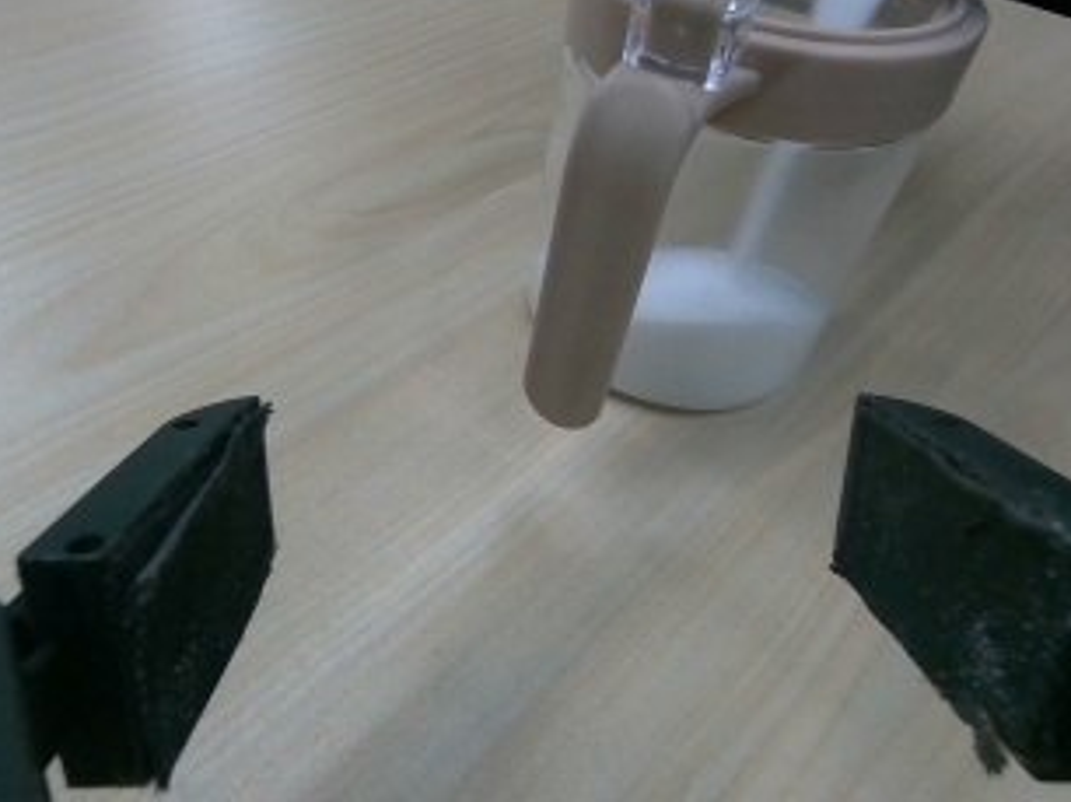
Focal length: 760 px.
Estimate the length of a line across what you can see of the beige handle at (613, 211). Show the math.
Real span ≈ 6.5 cm
Edges: (528, 391), (676, 81)
Span in the image = √((676 − 528)² + (391 − 81)²) = 344 px
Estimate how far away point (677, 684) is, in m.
0.14
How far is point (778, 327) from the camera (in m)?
0.18
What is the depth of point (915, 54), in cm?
12.7
